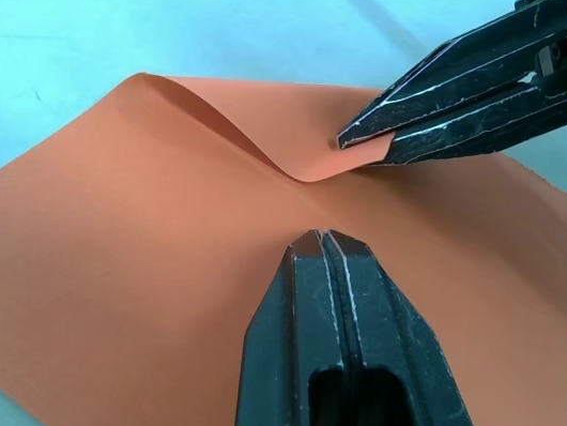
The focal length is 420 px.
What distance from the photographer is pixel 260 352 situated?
0.061 metres

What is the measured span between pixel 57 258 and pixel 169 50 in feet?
0.237

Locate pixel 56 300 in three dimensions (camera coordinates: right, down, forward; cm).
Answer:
(-4.3, 1.7, 8.0)

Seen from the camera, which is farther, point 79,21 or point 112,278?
point 79,21

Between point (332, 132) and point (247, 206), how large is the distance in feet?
0.115

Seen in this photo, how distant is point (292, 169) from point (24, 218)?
0.206 ft

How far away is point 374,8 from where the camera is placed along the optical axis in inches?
7.40

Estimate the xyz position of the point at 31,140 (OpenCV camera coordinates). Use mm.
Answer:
(-58, -17, 98)

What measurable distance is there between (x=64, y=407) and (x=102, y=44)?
0.315 feet

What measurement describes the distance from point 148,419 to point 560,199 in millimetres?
148

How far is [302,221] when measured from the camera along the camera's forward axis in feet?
0.356

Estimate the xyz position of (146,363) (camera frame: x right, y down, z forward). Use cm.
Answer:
(-2.5, 2.8, 7.8)

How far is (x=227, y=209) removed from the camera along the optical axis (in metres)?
0.104

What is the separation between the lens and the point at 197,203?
102 mm

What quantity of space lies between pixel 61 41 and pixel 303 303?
0.341ft

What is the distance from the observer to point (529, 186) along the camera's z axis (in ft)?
0.477

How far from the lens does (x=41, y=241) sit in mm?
85

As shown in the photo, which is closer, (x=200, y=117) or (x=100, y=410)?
(x=100, y=410)

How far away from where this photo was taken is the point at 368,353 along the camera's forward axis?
59mm

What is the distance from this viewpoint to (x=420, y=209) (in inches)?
4.83

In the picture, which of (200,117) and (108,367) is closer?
(108,367)
